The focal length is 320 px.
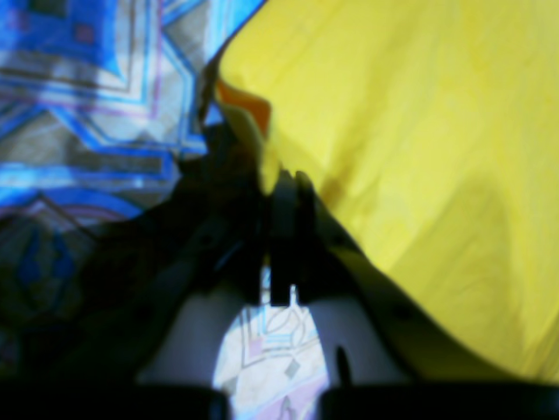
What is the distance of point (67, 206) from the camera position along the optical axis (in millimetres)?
82

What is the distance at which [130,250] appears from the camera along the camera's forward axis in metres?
0.091

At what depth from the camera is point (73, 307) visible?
86mm

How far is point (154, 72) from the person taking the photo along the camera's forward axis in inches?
3.42

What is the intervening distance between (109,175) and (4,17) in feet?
0.130

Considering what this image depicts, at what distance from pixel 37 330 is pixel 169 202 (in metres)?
0.048

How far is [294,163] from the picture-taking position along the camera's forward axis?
12.3 centimetres

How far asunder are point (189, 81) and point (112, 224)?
46 mm

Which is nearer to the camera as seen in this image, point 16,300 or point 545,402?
point 545,402

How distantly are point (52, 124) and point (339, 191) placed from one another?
10.3cm

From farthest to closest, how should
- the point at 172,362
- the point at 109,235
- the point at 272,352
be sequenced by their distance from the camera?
the point at 272,352 > the point at 109,235 > the point at 172,362

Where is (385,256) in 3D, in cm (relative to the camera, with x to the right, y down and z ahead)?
(5.4, 2.4, 16.1)

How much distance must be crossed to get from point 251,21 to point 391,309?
0.093m

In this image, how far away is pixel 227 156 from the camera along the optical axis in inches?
3.91

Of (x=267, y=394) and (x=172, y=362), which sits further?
(x=267, y=394)

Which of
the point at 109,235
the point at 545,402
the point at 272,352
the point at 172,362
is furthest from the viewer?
the point at 272,352

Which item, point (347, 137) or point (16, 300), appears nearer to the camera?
point (16, 300)

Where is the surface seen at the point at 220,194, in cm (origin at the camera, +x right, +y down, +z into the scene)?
(-1.8, -0.5, 9.9)

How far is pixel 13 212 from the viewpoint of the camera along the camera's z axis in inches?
2.99

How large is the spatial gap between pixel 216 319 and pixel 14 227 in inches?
2.17

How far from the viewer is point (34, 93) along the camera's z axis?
2.90 inches

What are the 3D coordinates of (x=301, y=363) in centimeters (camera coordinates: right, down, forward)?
(0.9, 6.6, 13.5)

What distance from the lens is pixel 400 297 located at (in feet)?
0.227
